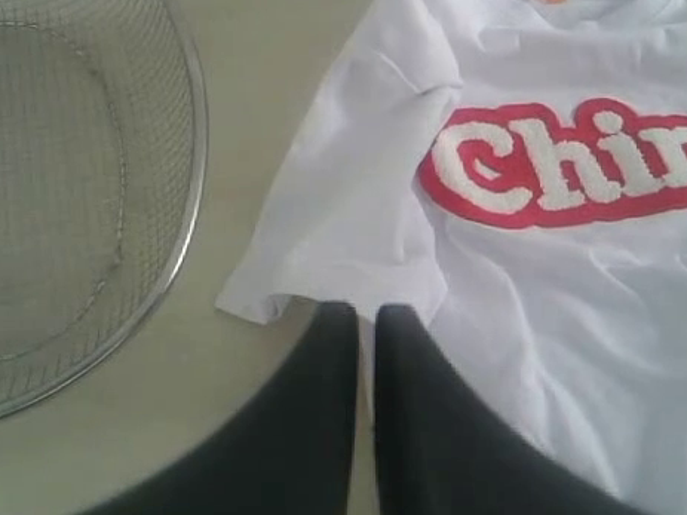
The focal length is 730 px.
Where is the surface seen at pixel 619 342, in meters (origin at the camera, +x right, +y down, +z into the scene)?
(0.135, 0.041, 0.359)

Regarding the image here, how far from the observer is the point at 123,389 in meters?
0.345

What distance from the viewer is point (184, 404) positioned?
0.343 meters

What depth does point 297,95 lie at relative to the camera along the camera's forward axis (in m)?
0.433

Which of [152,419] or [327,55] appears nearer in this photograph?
[152,419]

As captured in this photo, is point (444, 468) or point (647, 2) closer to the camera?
point (444, 468)

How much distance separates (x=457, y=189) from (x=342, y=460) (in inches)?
13.08

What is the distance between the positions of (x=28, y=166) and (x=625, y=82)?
0.352 metres

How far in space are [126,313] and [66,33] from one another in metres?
0.196

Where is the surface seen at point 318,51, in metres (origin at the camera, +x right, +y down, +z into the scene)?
(-0.016, -0.129, 0.451)

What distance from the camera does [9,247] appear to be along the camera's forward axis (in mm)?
373

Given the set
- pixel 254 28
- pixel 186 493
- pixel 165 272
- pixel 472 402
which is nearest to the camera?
pixel 186 493

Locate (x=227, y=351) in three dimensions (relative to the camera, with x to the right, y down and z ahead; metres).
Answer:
(-0.055, 0.044, 0.355)

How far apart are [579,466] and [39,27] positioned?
38.0 centimetres

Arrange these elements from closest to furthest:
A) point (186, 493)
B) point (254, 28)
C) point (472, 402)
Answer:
point (186, 493)
point (472, 402)
point (254, 28)

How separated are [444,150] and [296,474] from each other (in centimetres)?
34.7

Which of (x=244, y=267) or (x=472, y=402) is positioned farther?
(x=244, y=267)

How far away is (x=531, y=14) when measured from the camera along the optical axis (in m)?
0.468

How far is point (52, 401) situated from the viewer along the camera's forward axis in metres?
0.341

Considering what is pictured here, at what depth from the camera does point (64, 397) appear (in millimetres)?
343

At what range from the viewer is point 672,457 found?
33.5 centimetres

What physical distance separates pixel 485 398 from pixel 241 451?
287mm

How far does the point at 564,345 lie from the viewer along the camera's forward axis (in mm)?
357
